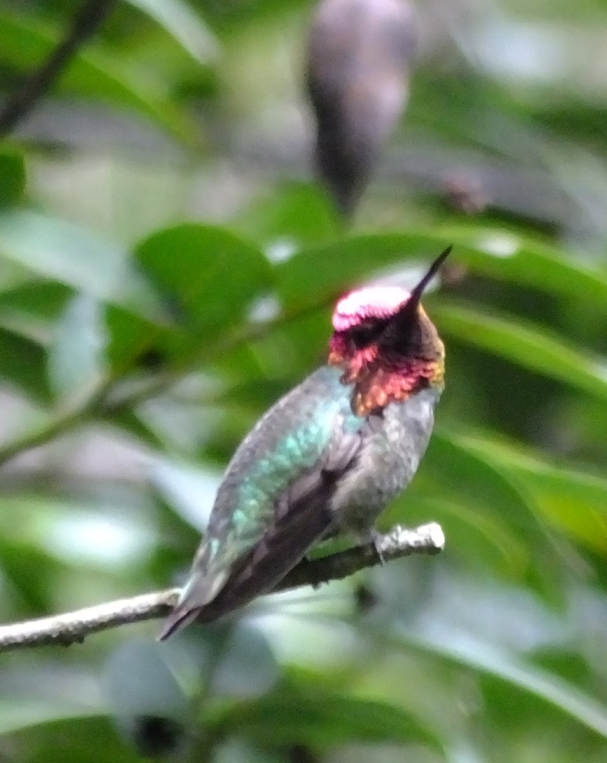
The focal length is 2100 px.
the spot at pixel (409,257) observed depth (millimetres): 472
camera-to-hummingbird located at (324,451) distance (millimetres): 405
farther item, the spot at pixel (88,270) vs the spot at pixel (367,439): spot at pixel (88,270)
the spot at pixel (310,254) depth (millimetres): 463
